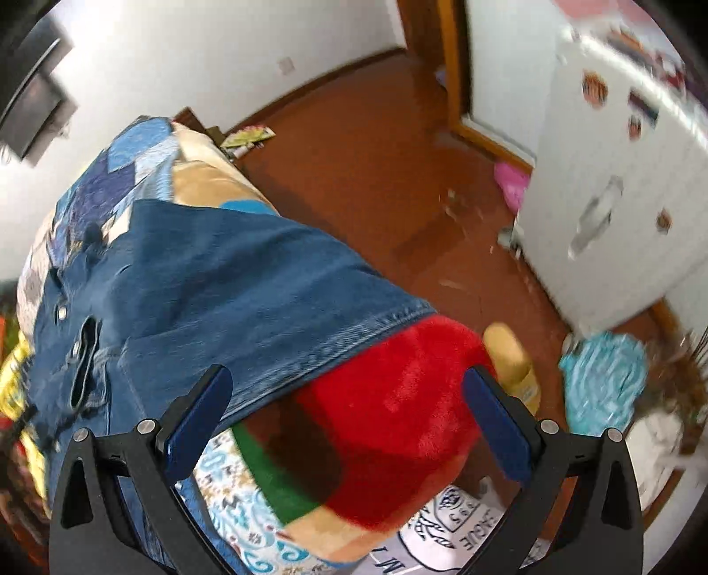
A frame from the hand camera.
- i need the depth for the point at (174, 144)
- 0.462m
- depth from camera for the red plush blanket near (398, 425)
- 0.125m
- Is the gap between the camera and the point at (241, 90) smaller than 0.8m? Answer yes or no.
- no
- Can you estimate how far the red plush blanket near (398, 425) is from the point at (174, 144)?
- 0.669m
